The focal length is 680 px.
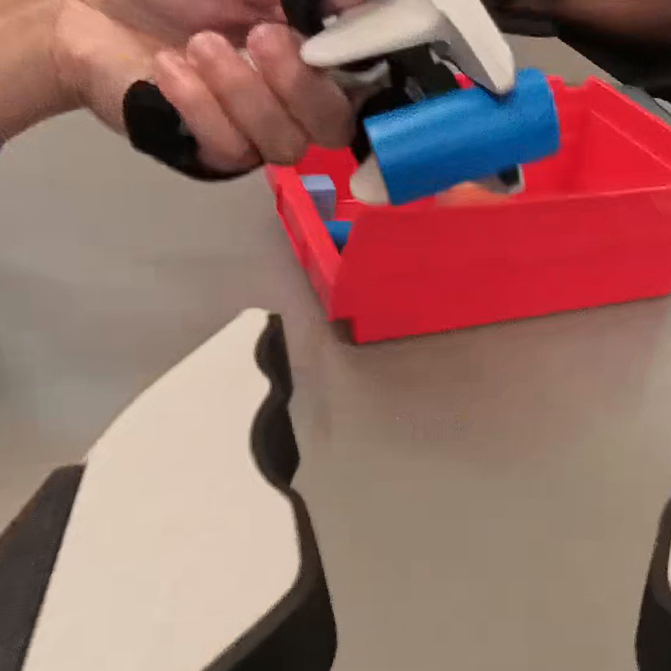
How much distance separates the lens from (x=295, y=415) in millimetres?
394

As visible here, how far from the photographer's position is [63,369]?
42.6 centimetres

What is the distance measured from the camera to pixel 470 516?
334mm

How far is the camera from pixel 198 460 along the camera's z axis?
94mm

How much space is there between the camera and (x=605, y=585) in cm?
29.8

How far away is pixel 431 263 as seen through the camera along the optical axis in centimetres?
40.4

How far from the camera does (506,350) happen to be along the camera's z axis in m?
0.439
